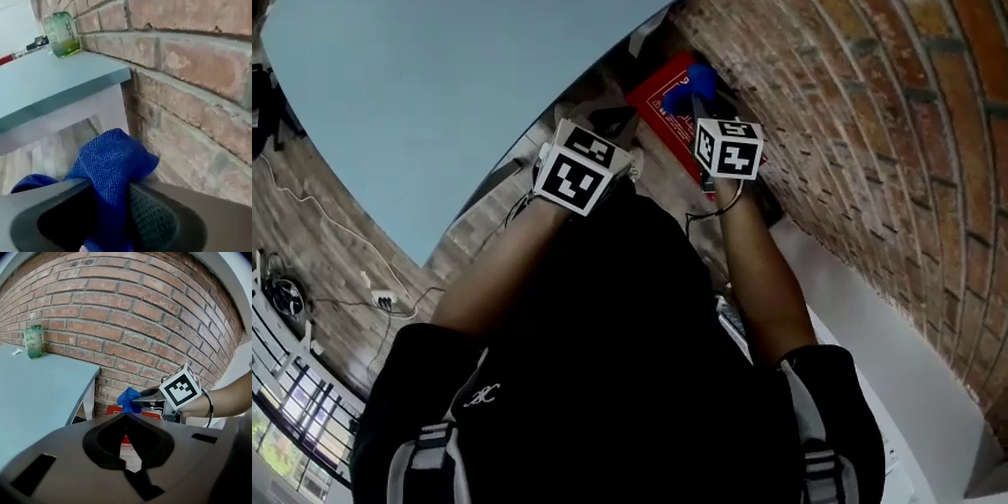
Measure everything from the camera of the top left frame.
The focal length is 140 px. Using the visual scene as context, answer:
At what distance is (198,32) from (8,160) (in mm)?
1589

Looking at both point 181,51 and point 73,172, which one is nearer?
point 73,172

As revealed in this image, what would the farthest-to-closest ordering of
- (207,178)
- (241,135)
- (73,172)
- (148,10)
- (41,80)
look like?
(41,80)
(207,178)
(148,10)
(241,135)
(73,172)

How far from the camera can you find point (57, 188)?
8.2 cm

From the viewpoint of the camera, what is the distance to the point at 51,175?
971 mm

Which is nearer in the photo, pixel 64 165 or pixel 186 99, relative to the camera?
pixel 186 99

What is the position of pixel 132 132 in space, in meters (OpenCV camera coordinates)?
(0.018, 0.018, 0.411)

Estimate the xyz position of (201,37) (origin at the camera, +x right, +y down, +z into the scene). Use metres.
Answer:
(0.077, -0.084, 0.117)

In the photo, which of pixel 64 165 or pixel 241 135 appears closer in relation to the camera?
pixel 241 135

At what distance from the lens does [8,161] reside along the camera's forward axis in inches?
42.98

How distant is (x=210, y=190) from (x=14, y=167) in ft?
4.61

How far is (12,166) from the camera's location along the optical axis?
103.9cm

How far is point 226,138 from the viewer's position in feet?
0.49

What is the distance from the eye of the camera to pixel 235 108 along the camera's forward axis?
0.12m

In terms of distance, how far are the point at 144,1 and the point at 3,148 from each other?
328mm

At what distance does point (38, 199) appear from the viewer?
0.212 ft

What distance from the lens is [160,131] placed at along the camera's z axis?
0.890 feet

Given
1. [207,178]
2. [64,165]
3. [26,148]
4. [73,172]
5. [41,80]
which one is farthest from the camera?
[26,148]

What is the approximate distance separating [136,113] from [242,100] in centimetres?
23.0

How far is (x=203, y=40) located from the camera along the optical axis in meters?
0.12

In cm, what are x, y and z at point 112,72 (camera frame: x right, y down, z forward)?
(-2.2, -9.0, 23.1)

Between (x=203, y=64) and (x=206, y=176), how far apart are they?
16.5cm

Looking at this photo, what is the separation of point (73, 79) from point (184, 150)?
22.5 cm
